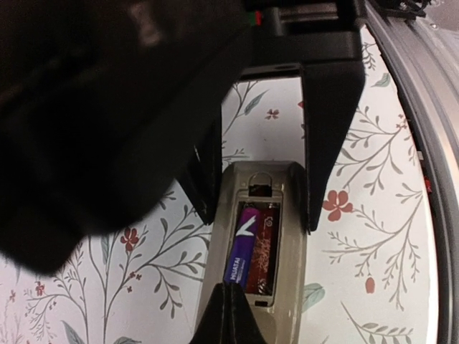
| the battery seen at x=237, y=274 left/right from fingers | 4 mm to the right. |
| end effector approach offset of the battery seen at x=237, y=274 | 10 mm. |
